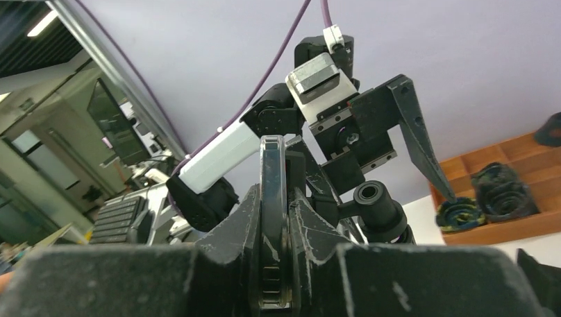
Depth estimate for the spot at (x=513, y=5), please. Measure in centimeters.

62.0

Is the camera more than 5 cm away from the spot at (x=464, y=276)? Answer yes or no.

No.

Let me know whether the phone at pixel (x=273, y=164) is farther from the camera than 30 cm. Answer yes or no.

No.

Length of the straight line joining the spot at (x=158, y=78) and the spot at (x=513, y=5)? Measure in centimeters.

83.2

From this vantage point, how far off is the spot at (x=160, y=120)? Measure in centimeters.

82.8

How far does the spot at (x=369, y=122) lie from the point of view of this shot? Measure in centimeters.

30.9

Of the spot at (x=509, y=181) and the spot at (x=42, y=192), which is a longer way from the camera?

spot at (x=42, y=192)

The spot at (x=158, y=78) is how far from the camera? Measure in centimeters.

79.2

